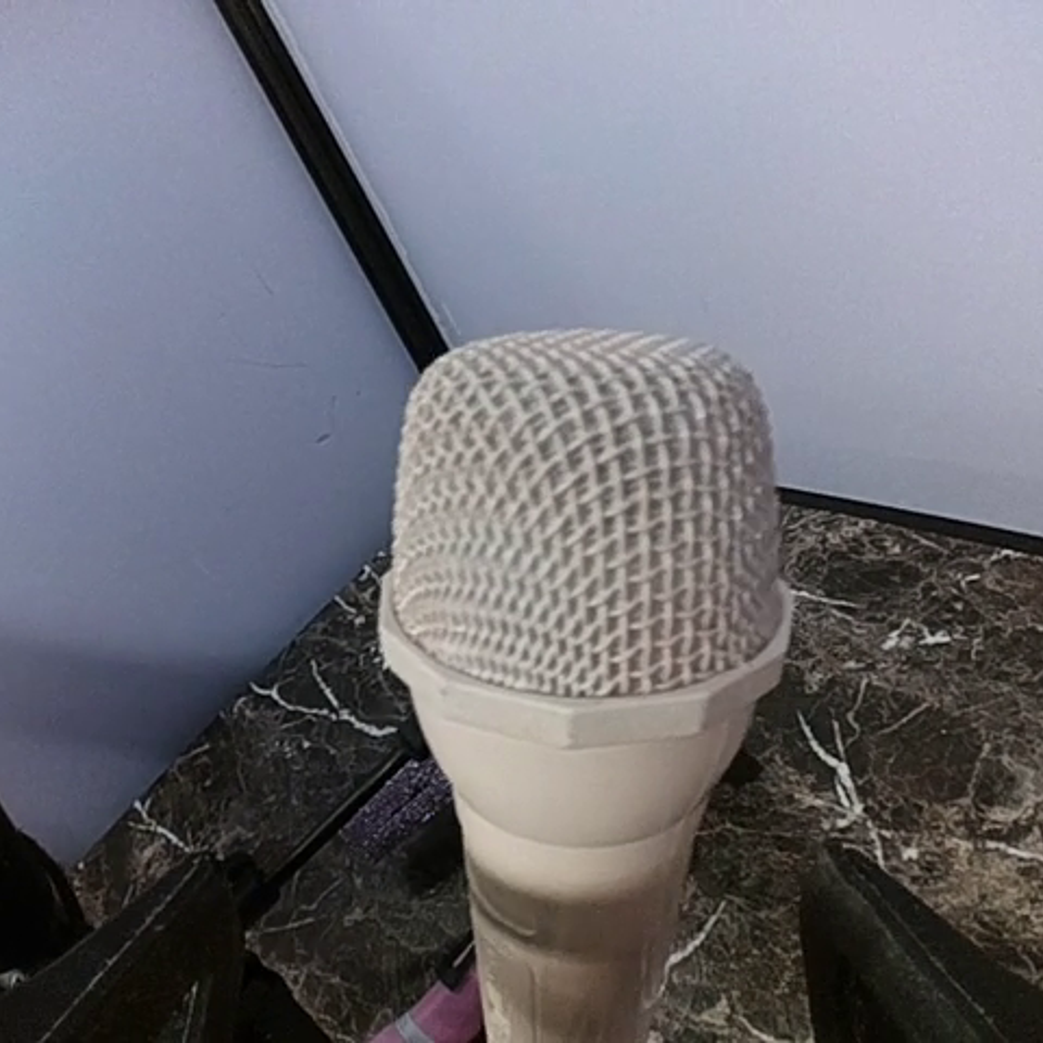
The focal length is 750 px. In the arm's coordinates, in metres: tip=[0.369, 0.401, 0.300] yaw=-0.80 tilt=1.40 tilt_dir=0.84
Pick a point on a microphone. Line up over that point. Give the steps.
Microphone: at (585, 607)
Spot straight below the gripper: (522, 900)
Error right in the picture ≈ 0.023 m
Error up in the picture ≈ 0.007 m
Picture right, in the arm's axes = (cos(yaw), sin(yaw)) = (cos(-0.80), sin(-0.80)) = (0.697, -0.717)
Picture up, in the arm's axes = (-sin(yaw), cos(yaw)) = (0.717, 0.697)
Move = error right * picture right + error up * picture up = 0.023 * (0.697, -0.717) + 0.007 * (0.717, 0.697) = (0.021, -0.012) m
New position = tip + move = (0.369, 0.401) + (0.021, -0.012) = (0.390, 0.389) m
Distance to move = sqrt(0.021^2 + (-0.012)^2) = 0.024 m
Lined up to begin with (within 0.02 m)? 0.024 >= 0.02, so no
